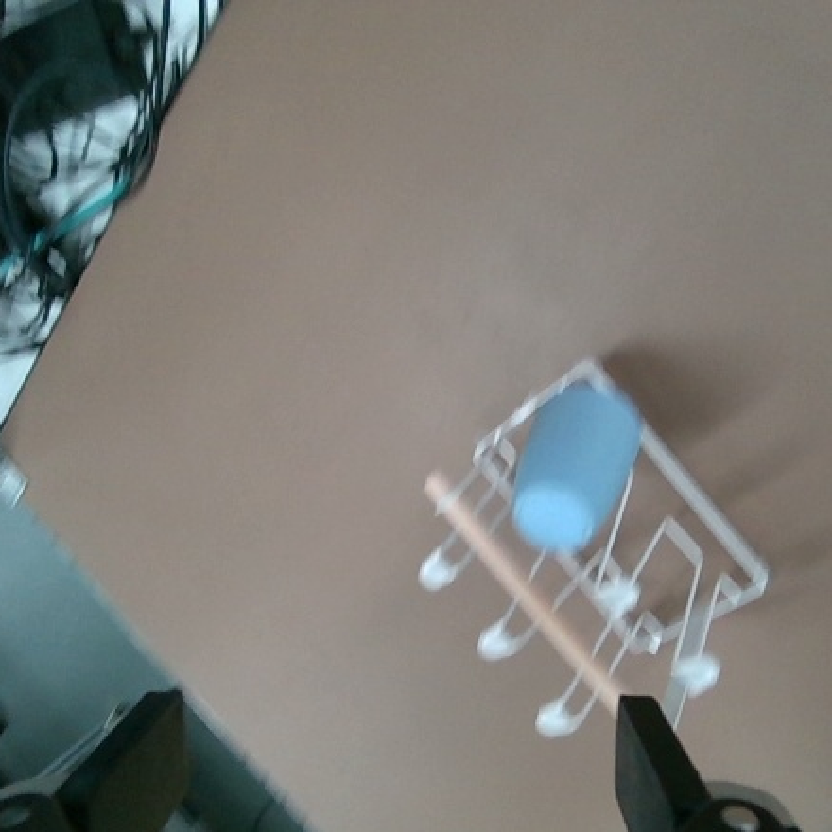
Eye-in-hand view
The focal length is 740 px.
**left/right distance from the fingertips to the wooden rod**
Right 1.4 inches

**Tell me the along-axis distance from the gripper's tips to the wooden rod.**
Around 12.0 inches

